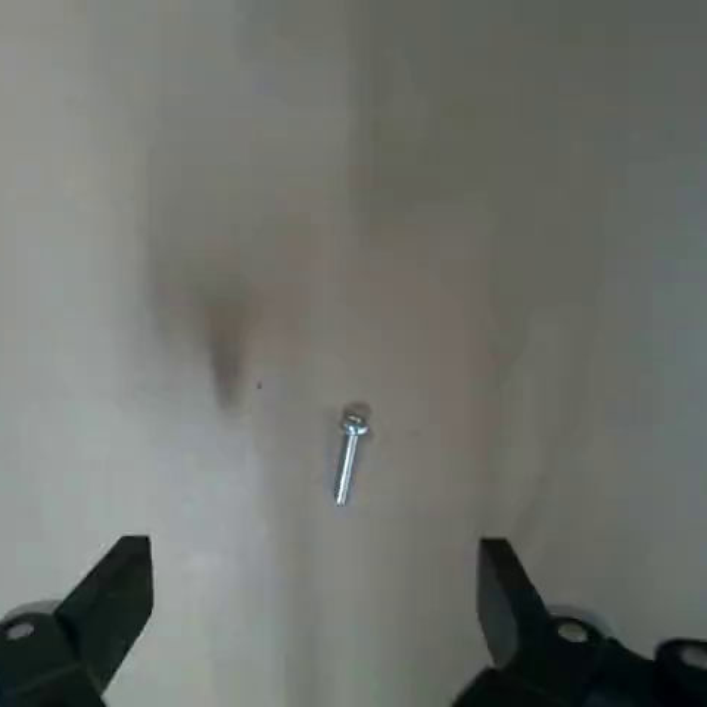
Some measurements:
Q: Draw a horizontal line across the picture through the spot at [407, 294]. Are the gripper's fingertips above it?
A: No.
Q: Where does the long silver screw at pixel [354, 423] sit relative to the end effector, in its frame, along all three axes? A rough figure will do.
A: Right: 1 cm, up: 2 cm, forward: 4 cm.
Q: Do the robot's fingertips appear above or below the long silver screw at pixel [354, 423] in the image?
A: Below.
